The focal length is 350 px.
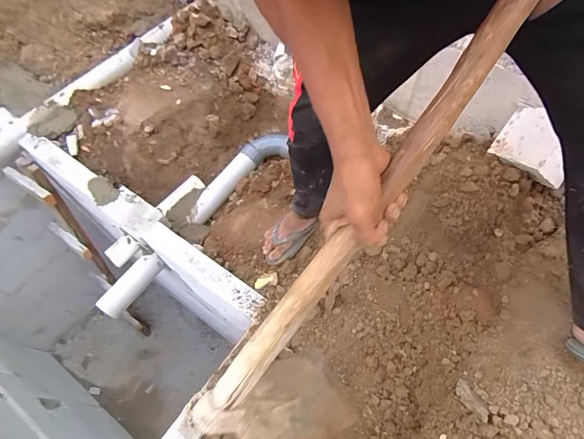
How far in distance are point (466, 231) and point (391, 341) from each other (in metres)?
0.328

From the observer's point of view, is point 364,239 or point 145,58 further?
point 145,58

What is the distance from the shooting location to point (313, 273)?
41.2 cm

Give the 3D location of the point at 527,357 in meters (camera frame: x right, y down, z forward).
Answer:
(0.484, 0.283, 0.659)

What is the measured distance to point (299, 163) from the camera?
83.5 centimetres

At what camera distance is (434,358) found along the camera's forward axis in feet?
2.455

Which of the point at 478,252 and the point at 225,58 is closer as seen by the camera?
the point at 478,252

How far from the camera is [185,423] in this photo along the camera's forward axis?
0.818 m

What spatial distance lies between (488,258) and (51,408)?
6.873 feet

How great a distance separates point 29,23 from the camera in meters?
1.672

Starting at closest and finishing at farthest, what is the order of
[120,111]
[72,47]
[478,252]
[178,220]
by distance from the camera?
[478,252]
[178,220]
[120,111]
[72,47]

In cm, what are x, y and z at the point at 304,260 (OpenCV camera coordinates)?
(4.1, 12.2, 101.8)

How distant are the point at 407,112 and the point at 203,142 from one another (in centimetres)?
80.8

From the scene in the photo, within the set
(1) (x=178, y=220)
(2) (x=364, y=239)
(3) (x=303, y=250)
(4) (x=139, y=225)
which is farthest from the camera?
(1) (x=178, y=220)

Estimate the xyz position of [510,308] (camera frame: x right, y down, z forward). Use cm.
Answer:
(49.5, 20.2, 74.0)

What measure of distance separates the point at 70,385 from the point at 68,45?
1.761 m

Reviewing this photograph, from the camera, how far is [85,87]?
1479 mm

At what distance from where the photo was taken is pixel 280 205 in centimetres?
121.3

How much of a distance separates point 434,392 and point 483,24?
66.9cm

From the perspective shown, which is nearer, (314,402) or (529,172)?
(314,402)

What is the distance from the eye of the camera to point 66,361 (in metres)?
2.210

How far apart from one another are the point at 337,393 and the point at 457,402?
25.5 cm

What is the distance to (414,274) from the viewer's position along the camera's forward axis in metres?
0.856
